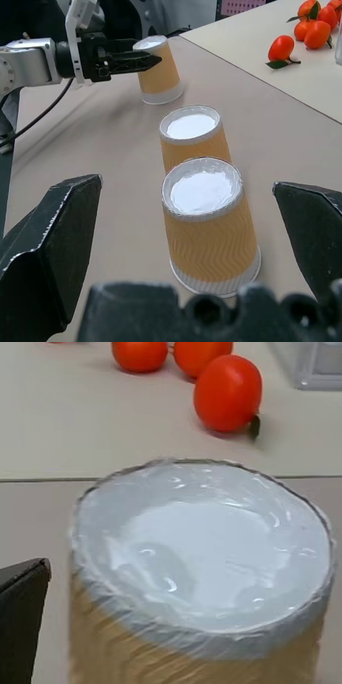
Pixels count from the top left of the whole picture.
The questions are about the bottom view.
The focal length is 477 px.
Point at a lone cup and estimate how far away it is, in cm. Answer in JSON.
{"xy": [198, 630], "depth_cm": 7.9}
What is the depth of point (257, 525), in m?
0.101
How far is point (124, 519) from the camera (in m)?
0.100
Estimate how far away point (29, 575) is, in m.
0.094
